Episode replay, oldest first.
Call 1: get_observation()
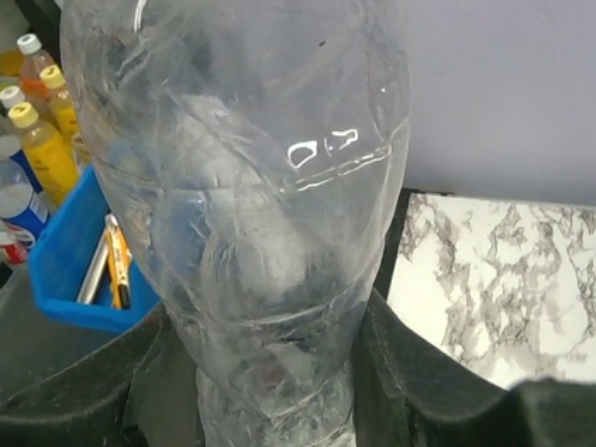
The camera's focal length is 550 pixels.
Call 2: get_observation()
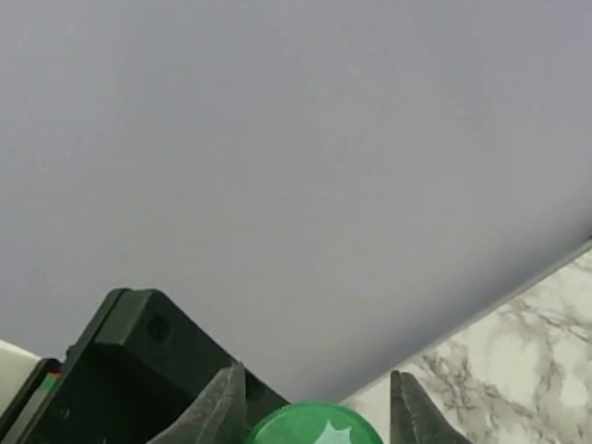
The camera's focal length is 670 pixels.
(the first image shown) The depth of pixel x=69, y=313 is 666 millimeters.
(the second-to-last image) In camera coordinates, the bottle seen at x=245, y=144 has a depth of 78 millimeters.
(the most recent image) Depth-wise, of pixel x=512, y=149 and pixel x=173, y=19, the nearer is pixel x=173, y=19.
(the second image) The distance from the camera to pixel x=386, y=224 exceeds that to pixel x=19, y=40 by 213 millimeters.
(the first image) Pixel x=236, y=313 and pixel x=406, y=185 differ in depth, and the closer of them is pixel x=236, y=313.
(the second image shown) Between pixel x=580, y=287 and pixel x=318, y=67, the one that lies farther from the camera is pixel x=580, y=287.
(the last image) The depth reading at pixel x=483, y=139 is 768 millimeters.
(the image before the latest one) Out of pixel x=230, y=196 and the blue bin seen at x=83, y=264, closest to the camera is pixel x=230, y=196.
